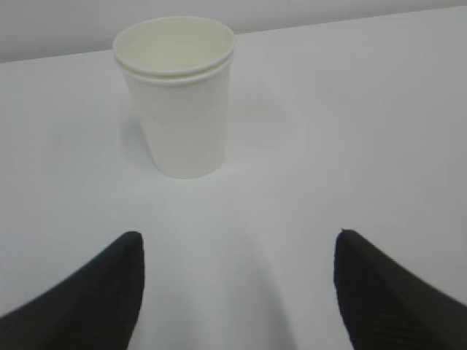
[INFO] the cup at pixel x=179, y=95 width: 2.3 inches
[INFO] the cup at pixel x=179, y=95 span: 4.0 inches
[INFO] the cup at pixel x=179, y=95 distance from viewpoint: 7.6 inches
